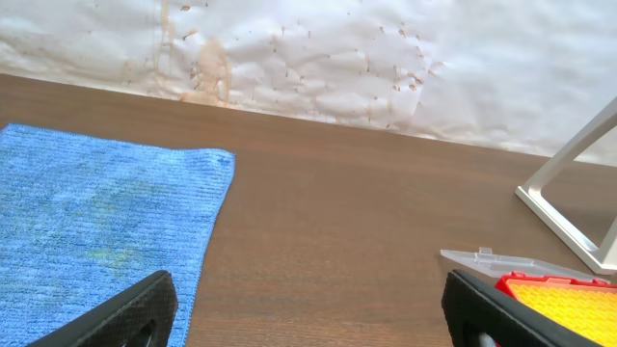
In gripper coordinates, how is the tip box at (558,299) offset from the fingertips?
Answer:
The fingertips need to go 200 mm right, 127 mm down and 121 mm forward.
200 mm forward along the gripper axis — would that still leave it short of the cloth at (96,222)?
Answer:
no
Could you work out how far sideways the hand must move to line up with the cloth at (96,222)?
Answer:
It comes to 211 mm left.
